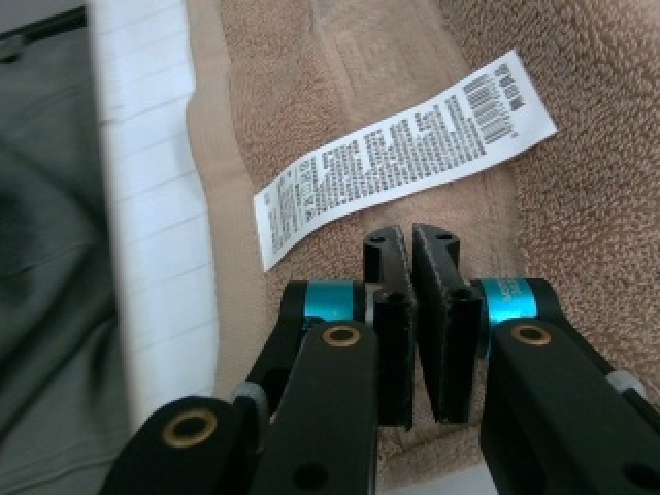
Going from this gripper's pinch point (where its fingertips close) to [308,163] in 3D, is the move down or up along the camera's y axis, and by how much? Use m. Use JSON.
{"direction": "up", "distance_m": 0.036}

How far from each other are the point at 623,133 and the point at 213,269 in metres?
0.132

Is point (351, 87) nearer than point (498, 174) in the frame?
No

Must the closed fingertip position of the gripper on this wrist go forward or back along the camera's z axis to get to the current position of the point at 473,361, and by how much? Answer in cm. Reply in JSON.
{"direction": "back", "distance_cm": 3.2}

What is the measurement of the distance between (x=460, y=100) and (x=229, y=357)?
0.384 feet

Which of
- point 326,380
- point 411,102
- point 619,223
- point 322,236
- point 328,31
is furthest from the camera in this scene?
point 328,31

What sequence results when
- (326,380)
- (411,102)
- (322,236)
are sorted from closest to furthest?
1. (326,380)
2. (322,236)
3. (411,102)

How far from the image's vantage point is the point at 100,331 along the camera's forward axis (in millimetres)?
251

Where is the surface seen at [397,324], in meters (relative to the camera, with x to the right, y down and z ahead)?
(0.012, 0.014, 0.079)

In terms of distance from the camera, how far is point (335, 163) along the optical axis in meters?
0.157

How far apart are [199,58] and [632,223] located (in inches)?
6.91

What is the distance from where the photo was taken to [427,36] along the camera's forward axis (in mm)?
174

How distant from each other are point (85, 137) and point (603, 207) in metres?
0.311

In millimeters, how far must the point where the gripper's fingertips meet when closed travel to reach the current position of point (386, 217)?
30

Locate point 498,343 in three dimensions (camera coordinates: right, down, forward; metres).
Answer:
(0.026, 0.015, 0.068)

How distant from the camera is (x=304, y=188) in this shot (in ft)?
0.509

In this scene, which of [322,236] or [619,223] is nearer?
[619,223]

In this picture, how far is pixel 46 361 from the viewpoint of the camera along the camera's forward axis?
24.1 centimetres

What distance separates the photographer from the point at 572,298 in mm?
107

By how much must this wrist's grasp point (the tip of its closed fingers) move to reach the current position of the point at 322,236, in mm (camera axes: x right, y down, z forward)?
(-19, -10, 28)

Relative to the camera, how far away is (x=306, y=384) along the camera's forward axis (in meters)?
0.060

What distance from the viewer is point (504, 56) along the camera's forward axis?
15.6 centimetres

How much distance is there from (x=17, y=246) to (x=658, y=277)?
0.310 m

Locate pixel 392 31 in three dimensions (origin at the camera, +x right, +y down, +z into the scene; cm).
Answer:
(2.6, -8.7, 17.9)

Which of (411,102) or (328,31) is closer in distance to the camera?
(411,102)

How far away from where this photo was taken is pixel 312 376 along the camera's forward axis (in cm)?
6.2
